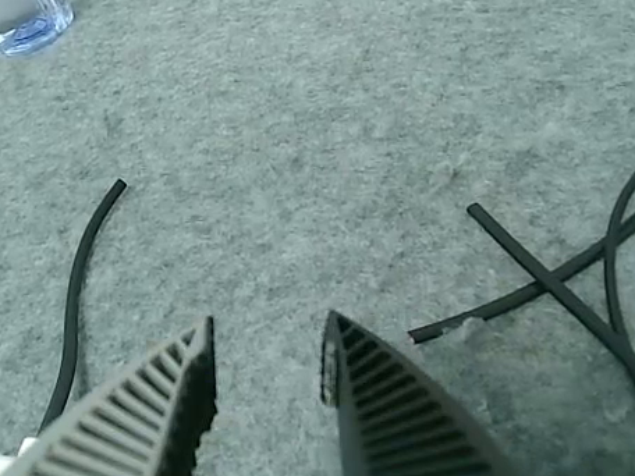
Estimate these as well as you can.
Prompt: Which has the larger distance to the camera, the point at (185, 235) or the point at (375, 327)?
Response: the point at (185, 235)

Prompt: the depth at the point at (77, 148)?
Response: 320 mm

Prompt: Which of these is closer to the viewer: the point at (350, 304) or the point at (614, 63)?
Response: the point at (350, 304)

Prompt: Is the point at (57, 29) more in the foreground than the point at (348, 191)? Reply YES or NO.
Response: NO

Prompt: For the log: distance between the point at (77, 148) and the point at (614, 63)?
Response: 261 mm

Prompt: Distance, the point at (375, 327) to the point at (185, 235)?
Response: 94 mm

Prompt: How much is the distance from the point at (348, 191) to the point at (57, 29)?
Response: 251 mm

